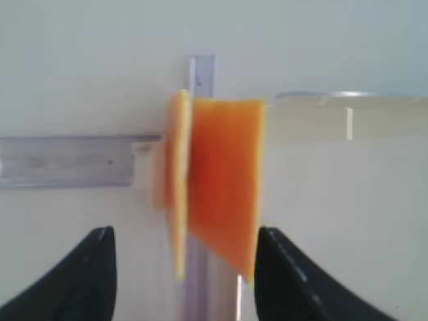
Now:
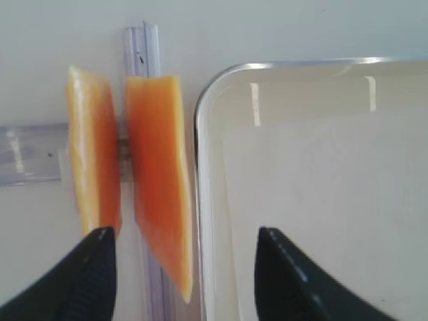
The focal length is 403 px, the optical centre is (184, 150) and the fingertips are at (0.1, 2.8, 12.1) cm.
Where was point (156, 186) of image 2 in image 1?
[225, 189]
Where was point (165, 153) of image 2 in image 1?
[241, 161]
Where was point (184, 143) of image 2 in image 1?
[262, 154]
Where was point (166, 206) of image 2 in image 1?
[235, 206]
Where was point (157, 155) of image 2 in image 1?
[230, 163]
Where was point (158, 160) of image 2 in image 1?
[232, 167]
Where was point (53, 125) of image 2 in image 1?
[120, 136]
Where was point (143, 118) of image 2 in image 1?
[212, 132]
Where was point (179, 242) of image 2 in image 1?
[247, 238]
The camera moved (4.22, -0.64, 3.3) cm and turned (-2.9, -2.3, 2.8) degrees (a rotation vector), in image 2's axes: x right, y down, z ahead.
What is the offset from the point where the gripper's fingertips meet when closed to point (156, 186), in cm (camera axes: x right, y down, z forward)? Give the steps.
Same point in image 1: (225, 189)
Lens distortion: small
With the camera's turn undone = (225, 189) rotated by (2.9, 2.3, -2.8) degrees = (243, 166)
Parallax in x = 243 - 156 = 87 px
Pixels from centre = 243 - 184 = 59 px
Depth = (focal length * move right - pixels from centre * move ahead) / parallax = (403 * 4.22 - 59 * 3.3) / 87 = (1700.66 - 194.7) / 87 = 1505.96 / 87 = 17.3 cm
Right of the camera = (x - centre x) * depth / focal length = (156 - 184) * 17.3 / 403 = -1.2 cm
Down from the camera = (y - centre y) * depth / focal length = (186 - 150) * 17.3 / 403 = 1.5 cm
Offset = (right, down, depth) - fingertips = (-1.2, 1.5, 17.3) - (0.1, 2.8, 12.1) = (-1.3, -1.3, 5.2) cm
Between the fingers? no
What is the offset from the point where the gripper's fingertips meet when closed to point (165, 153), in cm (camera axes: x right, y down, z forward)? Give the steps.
Same point in image 1: (241, 161)
Lens distortion: small
With the camera's turn undone = (241, 161) rotated by (2.9, 2.3, -2.8) degrees = (258, 137)
Parallax in x = 258 - 165 = 93 px
Pixels from centre = 258 - 184 = 74 px
Depth = (focal length * move right - pixels from centre * move ahead) / parallax = (403 * 4.22 - 74 * 3.3) / 93 = (1700.66 - 244.2) / 93 = 1456.46 / 93 = 15.7 cm
Right of the camera = (x - centre x) * depth / focal length = (165 - 184) * 15.7 / 403 = -0.7 cm
Down from the camera = (y - centre y) * depth / focal length = (153 - 150) * 15.7 / 403 = 0.1 cm
Offset = (right, down, depth) - fingertips = (-0.7, 0.1, 15.7) - (0.1, 2.8, 12.1) = (-0.8, -2.7, 3.6) cm
Between the fingers? no
